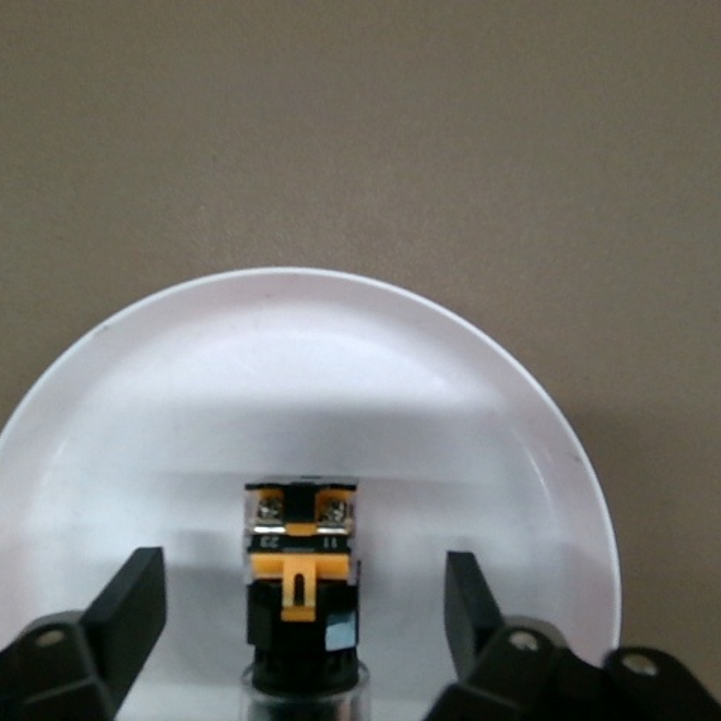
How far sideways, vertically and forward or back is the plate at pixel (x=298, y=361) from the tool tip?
0.4 cm left; 5.9 cm up; 1.5 cm forward
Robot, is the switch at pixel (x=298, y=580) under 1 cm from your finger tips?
no
